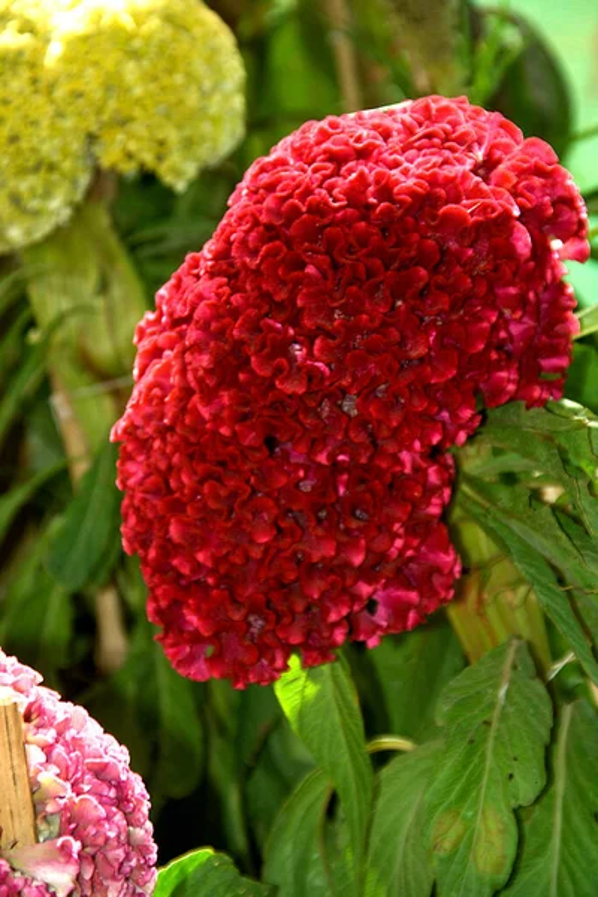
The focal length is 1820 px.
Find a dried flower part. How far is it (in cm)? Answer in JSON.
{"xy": [338, 380], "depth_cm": 37.7}
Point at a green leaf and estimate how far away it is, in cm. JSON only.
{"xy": [332, 739], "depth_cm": 40.7}
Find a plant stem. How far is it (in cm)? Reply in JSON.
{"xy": [90, 353], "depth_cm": 58.7}
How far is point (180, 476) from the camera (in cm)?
38.7
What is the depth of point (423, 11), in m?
0.599
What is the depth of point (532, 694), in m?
0.405
